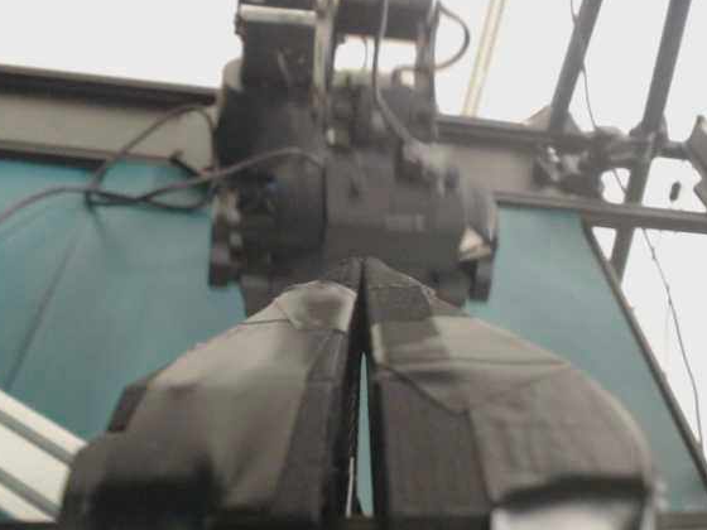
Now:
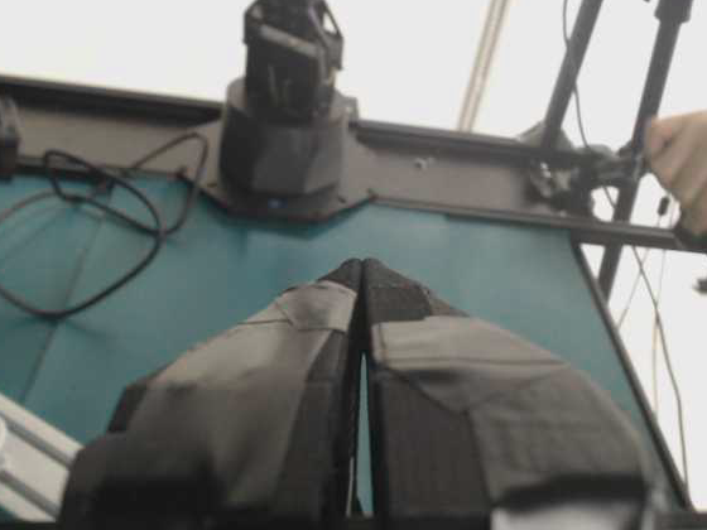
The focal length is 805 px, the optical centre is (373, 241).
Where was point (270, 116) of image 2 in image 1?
[268, 95]
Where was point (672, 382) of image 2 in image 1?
[694, 366]
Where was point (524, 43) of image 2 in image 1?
[527, 31]
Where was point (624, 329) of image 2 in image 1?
[639, 311]
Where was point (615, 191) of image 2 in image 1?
[626, 173]
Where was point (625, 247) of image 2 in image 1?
[636, 230]
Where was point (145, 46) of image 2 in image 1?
[139, 38]
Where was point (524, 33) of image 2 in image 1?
[527, 20]
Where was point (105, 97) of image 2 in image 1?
[96, 83]
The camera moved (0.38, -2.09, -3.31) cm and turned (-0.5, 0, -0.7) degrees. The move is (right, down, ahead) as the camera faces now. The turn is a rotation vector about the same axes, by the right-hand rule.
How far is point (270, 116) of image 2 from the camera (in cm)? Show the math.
Match in image 1: (268, 95)
Lens distortion: small
Corrected for the turn = (268, 95) rotated by (0.5, 0, 0.7) degrees = (270, 86)
Shift in y = 86 - 116 = -30 px
Pixels from centre = 86 - 241 = -155 px
Depth = (focal length * move down - pixels from centre * move ahead) / shift = (805 * (-2.09) - (-155) * (-3.31)) / (-30) = (-1682.45 - 513.05) / (-30) = -2195.5 / (-30) = 73.2 cm
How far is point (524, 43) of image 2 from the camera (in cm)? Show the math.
Match in image 1: (527, 31)
Lens distortion: small
Corrected for the turn = (527, 31) rotated by (0.5, 0, 0.7) degrees = (530, 25)
Shift in y = 25 - 43 = -18 px
Pixels from centre = 25 - 241 = -216 px
Depth = (focal length * move down - pixels from centre * move ahead) / shift = (805 * (-2.09) - (-216) * (-3.31)) / (-18) = (-1682.45 - 714.96) / (-18) = -2397.41 / (-18) = 133.2 cm
